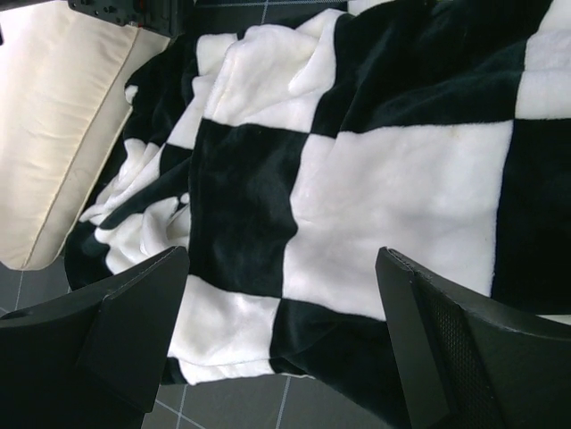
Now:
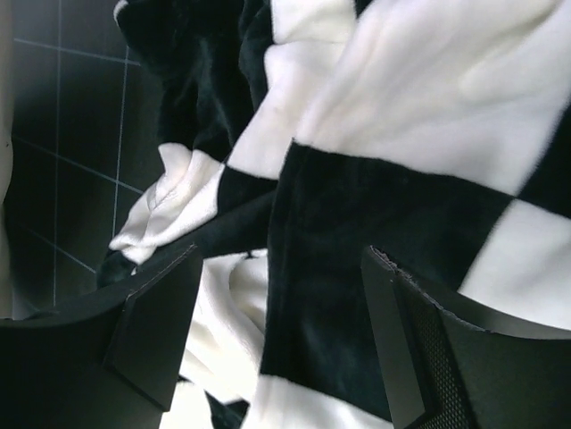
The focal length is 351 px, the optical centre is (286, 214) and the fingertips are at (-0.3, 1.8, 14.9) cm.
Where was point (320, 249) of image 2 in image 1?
[220, 184]
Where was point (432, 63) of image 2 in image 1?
[267, 72]
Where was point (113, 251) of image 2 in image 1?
[83, 222]
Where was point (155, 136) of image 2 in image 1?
[124, 134]
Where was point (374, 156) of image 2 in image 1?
[245, 123]
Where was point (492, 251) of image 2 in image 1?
[303, 164]
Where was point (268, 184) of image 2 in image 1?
[190, 152]
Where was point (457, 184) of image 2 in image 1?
[285, 132]
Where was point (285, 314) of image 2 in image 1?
[201, 239]
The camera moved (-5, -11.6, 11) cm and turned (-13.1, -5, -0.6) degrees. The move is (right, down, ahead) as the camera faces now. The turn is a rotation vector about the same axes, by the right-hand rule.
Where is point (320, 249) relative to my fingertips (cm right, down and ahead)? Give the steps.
Same point in image 1: (220, 184)
Lens distortion: small
Corrected for the turn = (220, 184) rotated by (13.1, 5, 0.6) degrees = (250, 100)
Parallax in y = 100 − 249 = -149 px
Pixels from centre = 100 − 214 = -114 px
Depth = (focal length × move down − pixels from centre × move ahead) ÷ parallax = (351 × (-11.6) − (-114) × 11) ÷ (-149) = (-4071.6 − (-1254)) ÷ (-149) = -2817.6 ÷ (-149) = 18.9 cm
Right of the camera = (x − centre x) × depth ÷ focal length = (320 − 286) × 18.9 ÷ 351 = 1.8 cm
Down from the camera = (y − centre y) × depth ÷ focal length = (249 − 214) × 18.9 ÷ 351 = 1.9 cm
Offset = (right, down, depth) − fingertips = (1.8, 1.9, 18.9) − (-0.3, 1.8, 14.9) = (2.1, 0.1, 4.0) cm
Between the fingers? no
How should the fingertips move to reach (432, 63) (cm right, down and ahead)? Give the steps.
Same point in image 1: (267, 72)
Lens distortion: small
Corrected for the turn = (267, 72) rotated by (13.1, 5, 0.6) degrees = (299, -33)
Parallax in x = 299 − 432 = -133 px
Pixels from centre = 299 − 286 = 13 px
Depth = (focal length × move right − pixels from centre × move ahead) ÷ parallax = (351 × (-5) − 13 × 11) ÷ (-133) = (-1755 − 143) ÷ (-133) = -1898 ÷ (-133) = 14.3 cm
Right of the camera = (x − centre x) × depth ÷ focal length = (432 − 286) × 14.3 ÷ 351 = 5.9 cm
Down from the camera = (y − centre y) × depth ÷ focal length = (63 − 214) × 14.3 ÷ 351 = -6.2 cm
Offset = (right, down, depth) − fingertips = (5.9, -6.2, 14.3) − (-0.3, 1.8, 14.9) = (6.2, -8.0, -0.6) cm
Between the fingers? no
